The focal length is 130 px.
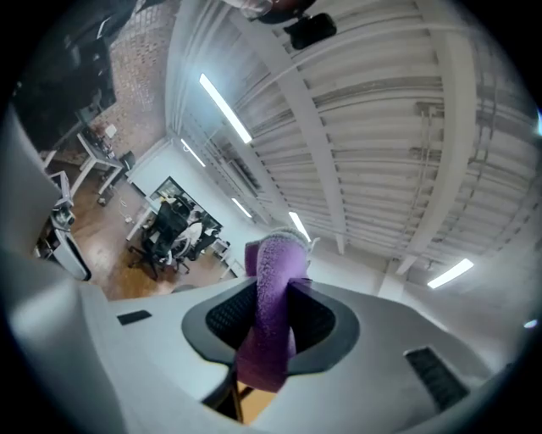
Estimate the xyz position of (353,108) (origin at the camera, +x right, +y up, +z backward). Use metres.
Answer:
(0.927, 1.175, -1.029)

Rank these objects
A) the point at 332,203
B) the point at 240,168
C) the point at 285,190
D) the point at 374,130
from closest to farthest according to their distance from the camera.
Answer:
the point at 374,130 < the point at 332,203 < the point at 285,190 < the point at 240,168

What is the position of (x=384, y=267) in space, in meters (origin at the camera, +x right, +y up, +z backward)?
(2.952, -1.405, -2.480)

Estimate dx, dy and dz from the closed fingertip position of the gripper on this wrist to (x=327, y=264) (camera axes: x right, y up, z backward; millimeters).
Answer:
(1685, -1488, -3345)

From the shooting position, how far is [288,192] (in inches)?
124.61

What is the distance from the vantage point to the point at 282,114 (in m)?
1.681

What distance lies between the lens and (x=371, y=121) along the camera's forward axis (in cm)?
100.2

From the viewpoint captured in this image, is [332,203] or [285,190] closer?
[332,203]

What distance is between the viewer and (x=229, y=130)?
98.60 inches

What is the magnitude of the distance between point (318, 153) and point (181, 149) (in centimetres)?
495.6

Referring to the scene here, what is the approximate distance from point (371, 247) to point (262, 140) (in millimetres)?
3366

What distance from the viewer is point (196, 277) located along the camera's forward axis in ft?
8.283

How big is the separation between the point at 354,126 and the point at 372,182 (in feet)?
2.715

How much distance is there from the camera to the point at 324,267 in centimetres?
342.9

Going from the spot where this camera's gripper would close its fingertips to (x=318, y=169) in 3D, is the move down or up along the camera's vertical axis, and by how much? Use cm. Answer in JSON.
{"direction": "up", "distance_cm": 66.1}

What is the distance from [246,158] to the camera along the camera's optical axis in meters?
2.814

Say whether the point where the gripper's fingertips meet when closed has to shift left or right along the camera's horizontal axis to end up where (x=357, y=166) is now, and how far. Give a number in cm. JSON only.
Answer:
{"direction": "right", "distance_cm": 122.9}

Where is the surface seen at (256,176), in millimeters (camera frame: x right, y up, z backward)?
(-375, 917, -3090)

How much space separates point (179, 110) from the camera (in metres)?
2.376

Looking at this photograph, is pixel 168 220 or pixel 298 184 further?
pixel 298 184

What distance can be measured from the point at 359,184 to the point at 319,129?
1.015 metres

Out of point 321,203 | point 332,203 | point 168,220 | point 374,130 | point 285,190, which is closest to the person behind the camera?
point 374,130

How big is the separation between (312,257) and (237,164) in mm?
3793

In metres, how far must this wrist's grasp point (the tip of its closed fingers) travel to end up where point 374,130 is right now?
1.812

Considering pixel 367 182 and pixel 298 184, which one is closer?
pixel 367 182

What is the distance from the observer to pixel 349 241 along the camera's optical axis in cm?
285.8

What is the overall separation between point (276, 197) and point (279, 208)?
351 mm
